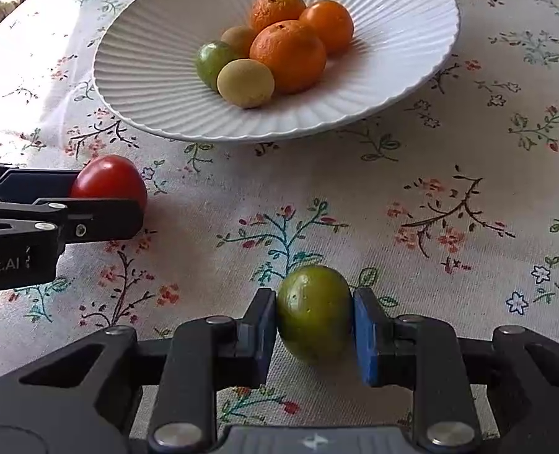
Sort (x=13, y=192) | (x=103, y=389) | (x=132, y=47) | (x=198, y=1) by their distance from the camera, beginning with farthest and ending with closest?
(x=198, y=1) → (x=132, y=47) → (x=13, y=192) → (x=103, y=389)

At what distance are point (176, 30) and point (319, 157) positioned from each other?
5.52 inches

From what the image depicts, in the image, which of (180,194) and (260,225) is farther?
(180,194)

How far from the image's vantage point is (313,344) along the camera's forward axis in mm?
136

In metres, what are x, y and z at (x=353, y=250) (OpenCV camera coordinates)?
(0.031, 0.010, 0.192)

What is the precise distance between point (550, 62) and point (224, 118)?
8.24 inches

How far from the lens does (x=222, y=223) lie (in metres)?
0.214

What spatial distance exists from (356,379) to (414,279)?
0.159ft

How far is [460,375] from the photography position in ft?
0.237

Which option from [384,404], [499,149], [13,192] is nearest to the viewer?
[384,404]

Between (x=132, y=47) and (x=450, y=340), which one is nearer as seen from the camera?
(x=450, y=340)

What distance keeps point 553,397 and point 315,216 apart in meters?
0.151

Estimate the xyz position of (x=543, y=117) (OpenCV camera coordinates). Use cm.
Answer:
(14.6, -5.9, 22.1)

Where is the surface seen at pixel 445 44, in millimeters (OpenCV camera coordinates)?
(80, -89, 202)

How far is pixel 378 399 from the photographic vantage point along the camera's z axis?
0.513ft

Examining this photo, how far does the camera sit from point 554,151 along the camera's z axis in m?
0.207

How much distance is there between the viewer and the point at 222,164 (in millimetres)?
232

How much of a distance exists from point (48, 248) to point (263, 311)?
0.072 meters

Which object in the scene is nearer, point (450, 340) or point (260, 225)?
point (450, 340)

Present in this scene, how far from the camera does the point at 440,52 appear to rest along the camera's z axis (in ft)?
0.651

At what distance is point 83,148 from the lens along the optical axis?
0.258 metres

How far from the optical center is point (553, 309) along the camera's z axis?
16.3 cm

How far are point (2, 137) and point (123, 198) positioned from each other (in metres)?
0.169
